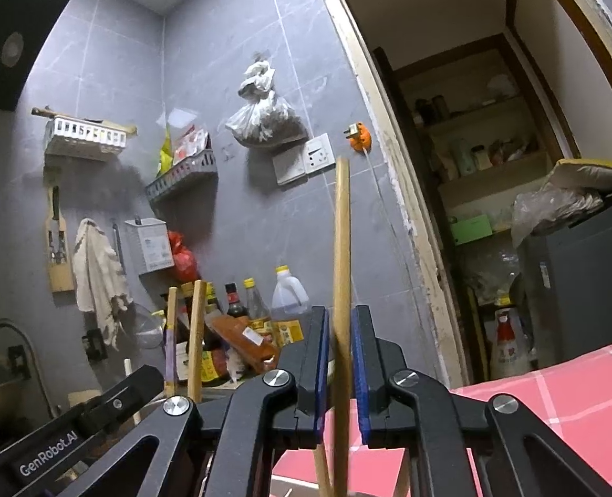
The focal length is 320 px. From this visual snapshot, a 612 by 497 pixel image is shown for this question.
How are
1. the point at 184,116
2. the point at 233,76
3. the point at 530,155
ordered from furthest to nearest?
1. the point at 530,155
2. the point at 184,116
3. the point at 233,76

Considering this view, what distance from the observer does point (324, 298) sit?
812mm

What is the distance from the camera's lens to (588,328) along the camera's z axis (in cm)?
74.6

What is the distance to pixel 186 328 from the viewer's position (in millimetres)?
836

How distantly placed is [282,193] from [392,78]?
43.27 inches

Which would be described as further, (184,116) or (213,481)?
(184,116)

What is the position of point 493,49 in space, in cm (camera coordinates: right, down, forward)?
(119.3, -129.3, 154.1)

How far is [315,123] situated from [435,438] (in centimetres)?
83.2

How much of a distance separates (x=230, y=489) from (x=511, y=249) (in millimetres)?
1956

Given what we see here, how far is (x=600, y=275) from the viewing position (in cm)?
72.7

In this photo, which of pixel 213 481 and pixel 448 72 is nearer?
pixel 213 481

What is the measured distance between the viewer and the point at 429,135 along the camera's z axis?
1.843 metres

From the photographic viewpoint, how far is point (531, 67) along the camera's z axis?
1.327 m

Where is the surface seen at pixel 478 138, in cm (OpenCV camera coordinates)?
(106.6, -68.0, 171.8)

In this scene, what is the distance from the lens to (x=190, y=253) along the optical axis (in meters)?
0.997

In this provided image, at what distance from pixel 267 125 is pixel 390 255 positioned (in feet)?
1.452

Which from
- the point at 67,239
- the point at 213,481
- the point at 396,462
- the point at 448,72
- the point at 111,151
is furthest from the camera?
the point at 448,72

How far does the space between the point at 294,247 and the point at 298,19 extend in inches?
27.67

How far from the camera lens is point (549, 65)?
1.116 meters

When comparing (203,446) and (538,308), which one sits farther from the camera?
(538,308)

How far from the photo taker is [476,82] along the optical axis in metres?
1.675

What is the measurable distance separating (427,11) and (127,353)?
83.48 inches

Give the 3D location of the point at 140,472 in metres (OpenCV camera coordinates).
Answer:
(-0.041, 0.054, 0.056)
